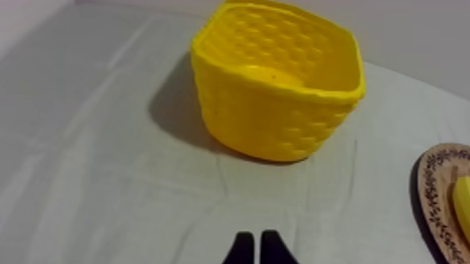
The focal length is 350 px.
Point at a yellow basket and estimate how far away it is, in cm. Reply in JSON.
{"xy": [266, 122], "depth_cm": 34.8}
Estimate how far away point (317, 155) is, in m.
0.432
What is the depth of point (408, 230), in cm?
37.6
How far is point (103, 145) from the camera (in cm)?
36.4
